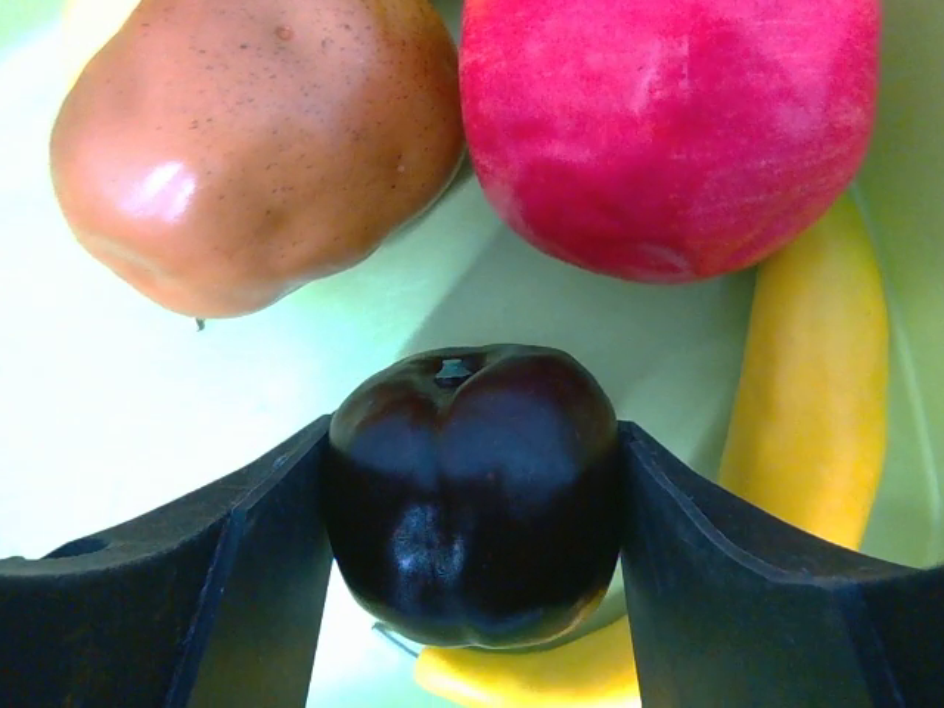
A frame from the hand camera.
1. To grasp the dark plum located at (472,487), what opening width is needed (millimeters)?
approx. 51 mm
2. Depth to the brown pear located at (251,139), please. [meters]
approx. 0.115 m
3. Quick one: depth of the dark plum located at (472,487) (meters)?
approx. 0.099 m
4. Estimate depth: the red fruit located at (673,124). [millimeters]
approx. 92 mm
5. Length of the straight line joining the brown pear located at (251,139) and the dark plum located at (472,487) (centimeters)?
approx. 7.3 cm
